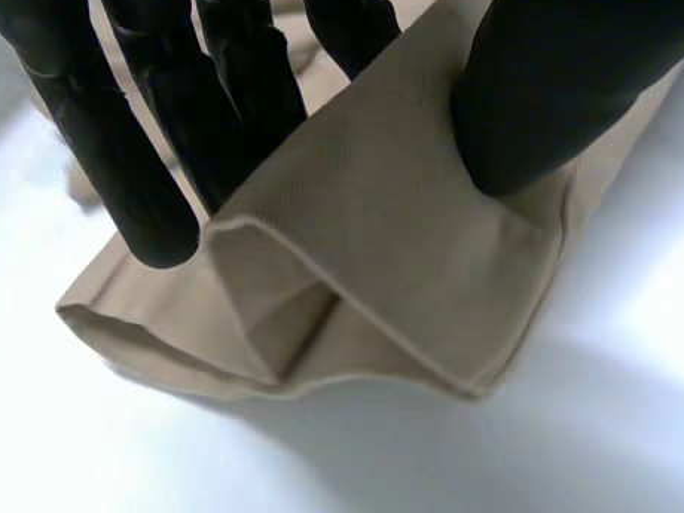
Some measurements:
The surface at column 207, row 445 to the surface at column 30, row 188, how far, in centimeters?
32.4 centimeters
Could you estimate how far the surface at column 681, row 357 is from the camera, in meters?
0.188 meters
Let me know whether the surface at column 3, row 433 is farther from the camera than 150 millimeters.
Yes
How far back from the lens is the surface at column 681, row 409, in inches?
7.1 inches
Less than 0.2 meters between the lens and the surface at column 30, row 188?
No
